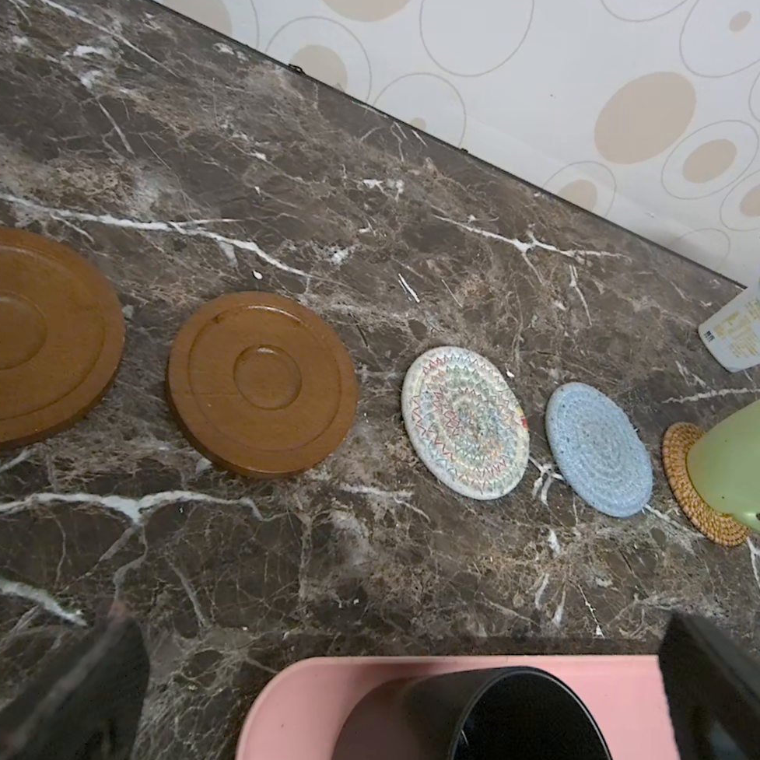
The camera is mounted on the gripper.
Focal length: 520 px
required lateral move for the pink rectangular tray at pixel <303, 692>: left
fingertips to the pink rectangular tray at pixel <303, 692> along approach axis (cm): 9
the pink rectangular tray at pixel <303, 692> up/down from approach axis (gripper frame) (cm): down 15
